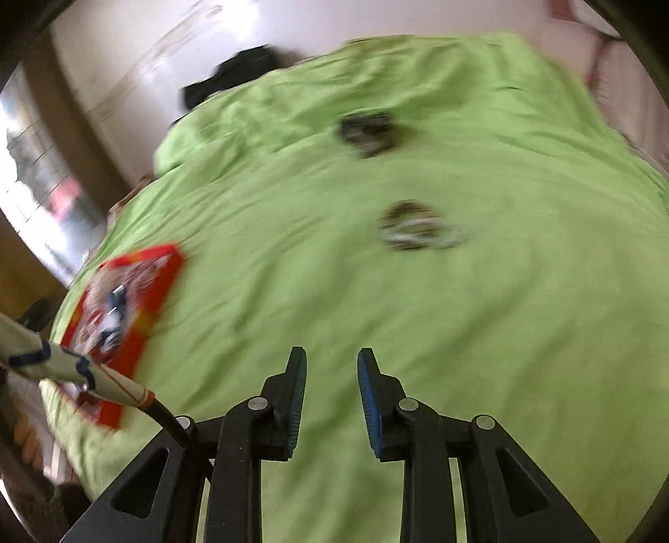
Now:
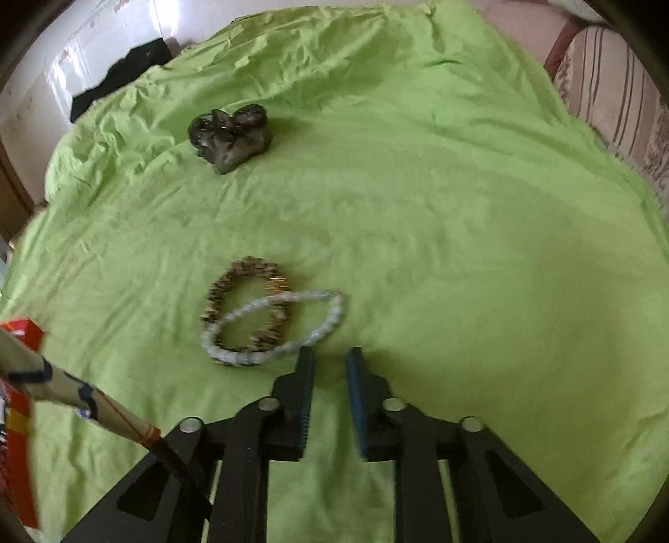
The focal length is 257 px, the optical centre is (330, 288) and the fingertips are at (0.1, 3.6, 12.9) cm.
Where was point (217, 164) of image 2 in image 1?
[364, 150]
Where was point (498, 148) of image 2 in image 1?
[549, 153]
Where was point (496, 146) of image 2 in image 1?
[548, 152]
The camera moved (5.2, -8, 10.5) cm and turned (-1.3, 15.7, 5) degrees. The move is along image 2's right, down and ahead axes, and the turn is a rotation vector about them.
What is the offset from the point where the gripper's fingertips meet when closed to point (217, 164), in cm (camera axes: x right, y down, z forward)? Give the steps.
Match in image 1: (364, 150)
Lens distortion: too large to triangulate
Estimated depth ≈ 22.5 cm
Right of the camera ≈ -11.6 cm
Down from the camera ≈ -12.8 cm
Offset = (right, down, depth) − fingertips = (-11.6, -12.8, 22.5) − (0.1, 3.6, 12.9) = (-11.7, -16.4, 9.6) cm
Between the fingers? no
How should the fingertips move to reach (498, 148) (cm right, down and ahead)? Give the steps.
Match in image 1: (549, 153)
Lens distortion: too large to triangulate
Estimated depth ≈ 19.2 cm
Right of the camera ≈ 17.3 cm
Down from the camera ≈ -14.4 cm
Offset = (right, down, depth) − fingertips = (17.3, -14.4, 19.2) − (0.1, 3.6, 12.9) = (17.2, -18.0, 6.3) cm
Between the fingers? no
